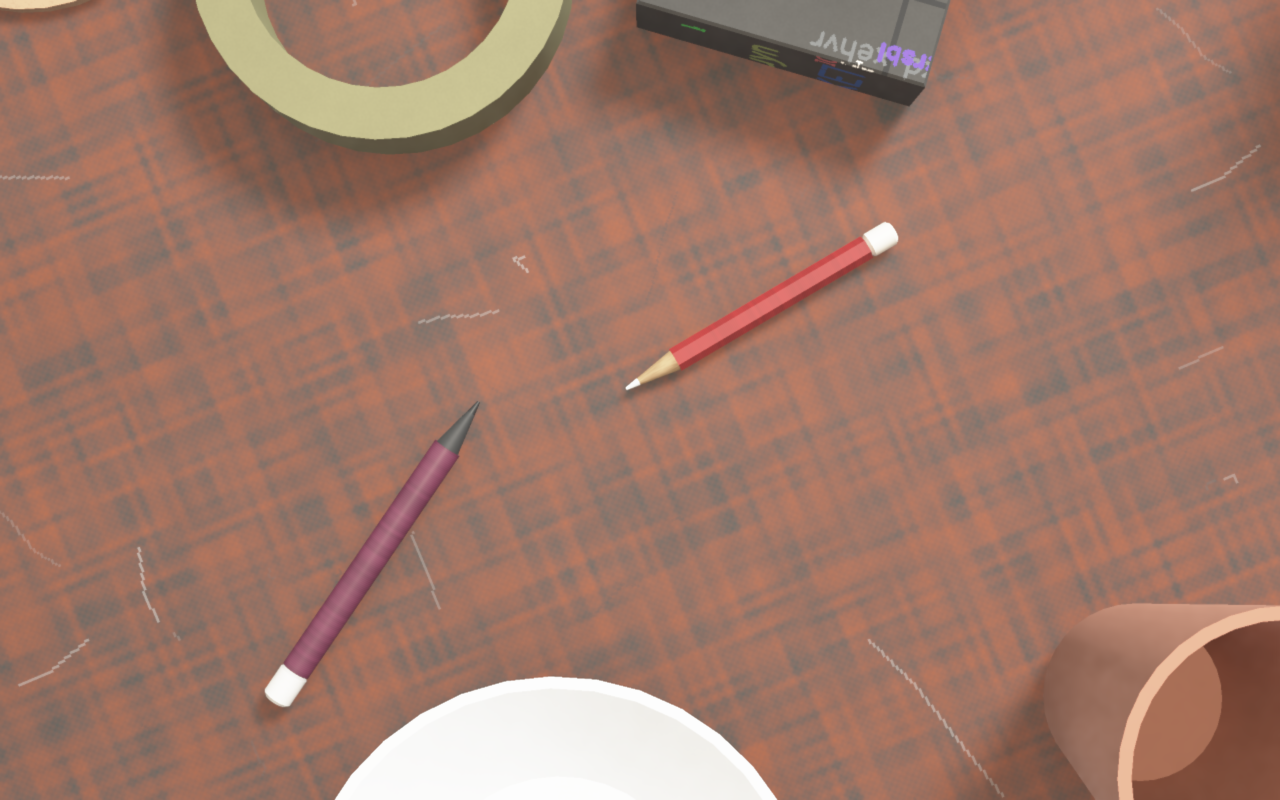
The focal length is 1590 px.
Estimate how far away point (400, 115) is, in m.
0.433
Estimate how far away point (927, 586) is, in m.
0.455
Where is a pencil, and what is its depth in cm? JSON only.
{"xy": [771, 303], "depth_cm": 45.0}
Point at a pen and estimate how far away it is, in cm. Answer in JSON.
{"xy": [368, 563], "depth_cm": 44.6}
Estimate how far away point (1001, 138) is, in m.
0.457
